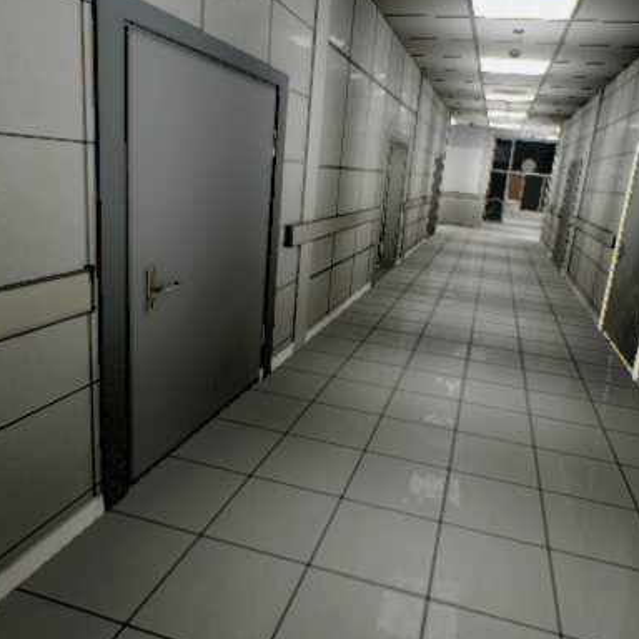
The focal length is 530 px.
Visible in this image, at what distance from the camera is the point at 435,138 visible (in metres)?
12.0

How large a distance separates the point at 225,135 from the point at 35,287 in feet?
4.87

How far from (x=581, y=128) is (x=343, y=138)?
745 cm

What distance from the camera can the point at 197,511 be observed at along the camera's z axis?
2567mm

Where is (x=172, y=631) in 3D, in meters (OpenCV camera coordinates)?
(-0.50, 1.08, 1.94)

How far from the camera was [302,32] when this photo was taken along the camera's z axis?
3.77 meters

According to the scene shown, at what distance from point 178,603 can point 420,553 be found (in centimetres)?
102

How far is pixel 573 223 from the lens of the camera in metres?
9.21

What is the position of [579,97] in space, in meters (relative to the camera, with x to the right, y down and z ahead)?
(4.89, -4.17, 9.48)

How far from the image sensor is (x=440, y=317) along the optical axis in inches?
246

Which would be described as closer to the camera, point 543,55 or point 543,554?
point 543,554

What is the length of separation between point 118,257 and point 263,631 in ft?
5.09

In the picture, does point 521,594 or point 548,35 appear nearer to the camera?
point 521,594

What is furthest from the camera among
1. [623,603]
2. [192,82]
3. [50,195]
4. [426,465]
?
[426,465]

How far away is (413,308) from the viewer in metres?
6.54

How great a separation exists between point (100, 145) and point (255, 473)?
177 centimetres

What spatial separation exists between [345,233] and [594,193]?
15.1 ft

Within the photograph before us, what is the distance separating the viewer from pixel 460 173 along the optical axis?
17.6 m

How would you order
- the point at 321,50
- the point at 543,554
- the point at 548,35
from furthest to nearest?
the point at 548,35 → the point at 321,50 → the point at 543,554

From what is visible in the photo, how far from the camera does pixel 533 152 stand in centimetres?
1969

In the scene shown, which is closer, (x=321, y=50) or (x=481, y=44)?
(x=321, y=50)

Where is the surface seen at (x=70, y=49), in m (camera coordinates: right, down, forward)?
(-0.87, -0.96, 1.90)

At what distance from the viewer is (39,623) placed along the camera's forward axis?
1.95 m
